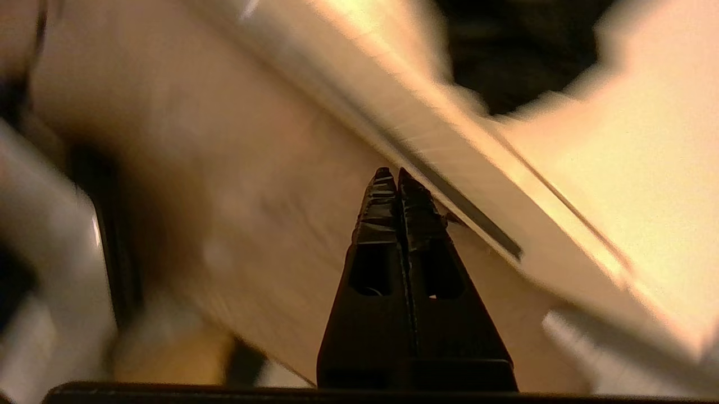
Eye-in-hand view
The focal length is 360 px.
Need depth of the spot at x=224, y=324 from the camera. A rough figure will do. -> about 71 cm
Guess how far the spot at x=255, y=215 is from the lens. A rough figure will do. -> about 71 cm
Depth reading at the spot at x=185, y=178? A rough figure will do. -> about 69 cm
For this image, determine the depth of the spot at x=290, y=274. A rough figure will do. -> about 73 cm
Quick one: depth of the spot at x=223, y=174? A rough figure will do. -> about 70 cm
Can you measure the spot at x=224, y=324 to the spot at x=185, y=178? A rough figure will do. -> about 30 cm
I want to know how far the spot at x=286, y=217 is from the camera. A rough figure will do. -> about 72 cm
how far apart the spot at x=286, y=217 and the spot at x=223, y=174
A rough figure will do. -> about 15 cm
